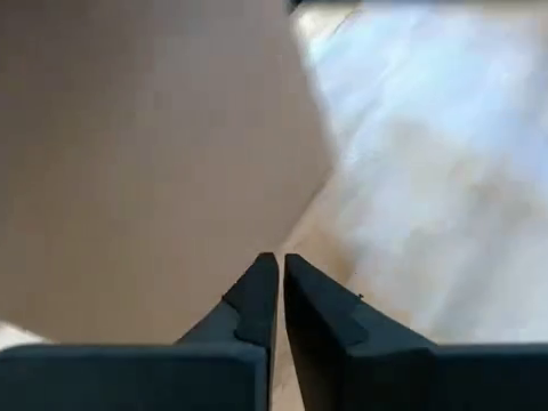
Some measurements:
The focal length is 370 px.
Q1. How far is the point at (40, 158) away from the point at (309, 377)? (Unit: inches) Leave out the unit.
A1. 5.7

Q2. Say the depth of the point at (309, 377). (Unit: inches) Leave out the unit.
A2. 3.0

Q3. Tell me how far into the scene the point at (73, 104) sits, measured from the camera. (Unit: inches) Leave out the unit.
A3. 6.2

Q4. What depth would a depth sensor at the camera report for the point at (308, 50)? (Unit: inches) Leave out the unit.
A4. 21.9

